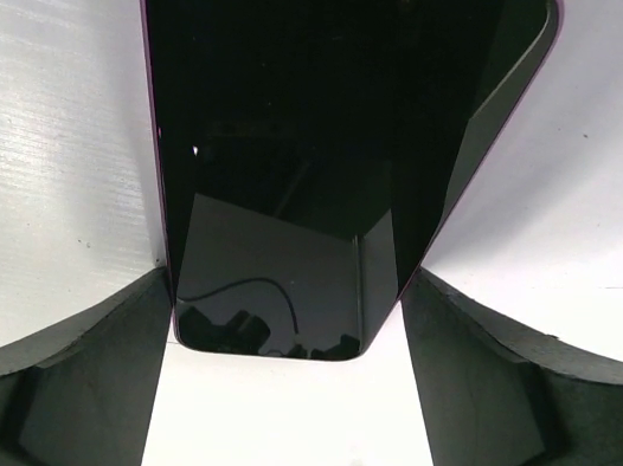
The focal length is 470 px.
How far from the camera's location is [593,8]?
0.09 m

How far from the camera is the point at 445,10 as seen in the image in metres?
0.08

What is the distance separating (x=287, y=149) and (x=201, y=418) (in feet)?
0.62

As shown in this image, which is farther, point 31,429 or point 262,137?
point 262,137

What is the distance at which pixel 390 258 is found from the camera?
0.13 m

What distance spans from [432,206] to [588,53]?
0.05 m

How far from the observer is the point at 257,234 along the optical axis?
0.402 ft

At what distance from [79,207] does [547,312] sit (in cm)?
16.2

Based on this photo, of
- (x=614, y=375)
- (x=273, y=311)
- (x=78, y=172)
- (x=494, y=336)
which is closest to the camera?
(x=614, y=375)

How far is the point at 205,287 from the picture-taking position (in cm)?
13.8

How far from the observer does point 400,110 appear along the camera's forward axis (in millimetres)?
97

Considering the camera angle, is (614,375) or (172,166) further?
(172,166)

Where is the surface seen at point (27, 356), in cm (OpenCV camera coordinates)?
(-4.7, 2.1, 7.6)

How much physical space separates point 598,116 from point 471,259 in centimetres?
5.5

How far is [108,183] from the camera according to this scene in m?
0.12

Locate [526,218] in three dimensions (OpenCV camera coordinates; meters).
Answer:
(0.061, -0.004, 0.133)

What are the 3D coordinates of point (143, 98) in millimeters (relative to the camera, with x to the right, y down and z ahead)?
(-36, -29, 98)

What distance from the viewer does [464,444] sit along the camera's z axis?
0.10m

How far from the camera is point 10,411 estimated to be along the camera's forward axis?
6.3 centimetres

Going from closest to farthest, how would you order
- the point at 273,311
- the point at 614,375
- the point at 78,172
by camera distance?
the point at 614,375 → the point at 78,172 → the point at 273,311

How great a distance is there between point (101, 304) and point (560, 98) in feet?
0.37

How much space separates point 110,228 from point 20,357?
5.9 cm

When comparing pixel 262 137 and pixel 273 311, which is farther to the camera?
pixel 273 311
